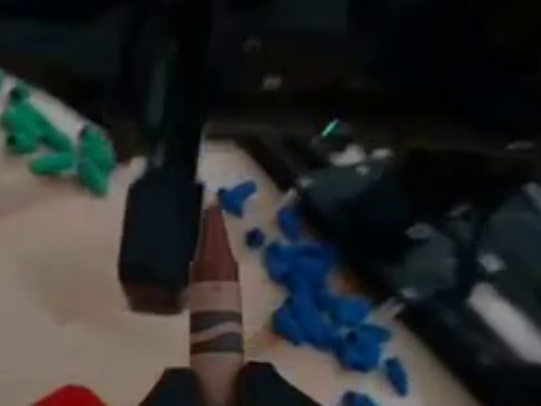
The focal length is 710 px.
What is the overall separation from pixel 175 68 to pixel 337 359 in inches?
10.43

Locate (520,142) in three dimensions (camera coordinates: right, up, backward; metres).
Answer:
(0.076, 0.018, -0.237)

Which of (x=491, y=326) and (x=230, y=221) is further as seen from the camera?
(x=491, y=326)

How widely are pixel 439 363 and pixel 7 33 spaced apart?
1.282 feet

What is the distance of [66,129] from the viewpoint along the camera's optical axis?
43.3 cm

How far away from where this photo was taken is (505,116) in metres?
0.227

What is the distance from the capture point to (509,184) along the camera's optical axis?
1.530 feet

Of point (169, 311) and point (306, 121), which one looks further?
point (306, 121)

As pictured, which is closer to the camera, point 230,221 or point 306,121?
point 306,121

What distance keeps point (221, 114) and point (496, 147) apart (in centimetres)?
8.7

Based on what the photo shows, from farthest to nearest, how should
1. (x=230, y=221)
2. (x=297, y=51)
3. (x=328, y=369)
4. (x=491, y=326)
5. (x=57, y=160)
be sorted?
(x=491, y=326) → (x=230, y=221) → (x=328, y=369) → (x=57, y=160) → (x=297, y=51)

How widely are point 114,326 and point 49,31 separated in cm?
15.8

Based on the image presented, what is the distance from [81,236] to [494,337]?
12.83 inches

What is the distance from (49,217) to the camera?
1.199 feet

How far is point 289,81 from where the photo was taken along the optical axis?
0.692 feet

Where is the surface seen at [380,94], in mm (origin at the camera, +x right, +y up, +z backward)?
(31, 31, -221)

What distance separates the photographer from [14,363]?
28.2 cm

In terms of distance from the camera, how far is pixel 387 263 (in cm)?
52.2

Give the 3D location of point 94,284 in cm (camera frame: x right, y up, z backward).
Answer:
(-9.0, -4.1, -34.9)

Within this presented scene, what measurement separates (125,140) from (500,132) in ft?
0.379

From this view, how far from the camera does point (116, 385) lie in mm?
310

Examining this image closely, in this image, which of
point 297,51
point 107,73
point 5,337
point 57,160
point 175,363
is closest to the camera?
point 297,51

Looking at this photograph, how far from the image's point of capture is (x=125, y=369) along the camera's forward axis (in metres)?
0.320
